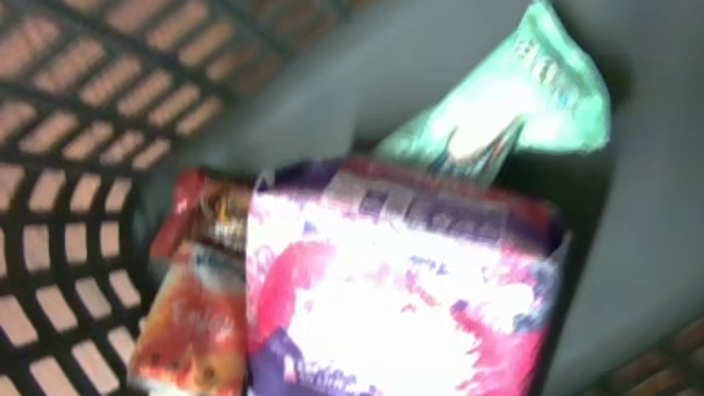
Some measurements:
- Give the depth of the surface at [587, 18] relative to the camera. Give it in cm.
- 29.5cm.
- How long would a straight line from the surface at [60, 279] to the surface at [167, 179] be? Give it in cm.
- Looks like 7.5cm.
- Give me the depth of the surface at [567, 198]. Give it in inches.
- 11.7in, roughly.
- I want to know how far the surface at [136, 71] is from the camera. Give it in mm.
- 254mm.
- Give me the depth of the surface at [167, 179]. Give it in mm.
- About 339mm.
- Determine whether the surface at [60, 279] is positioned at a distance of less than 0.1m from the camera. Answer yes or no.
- No.
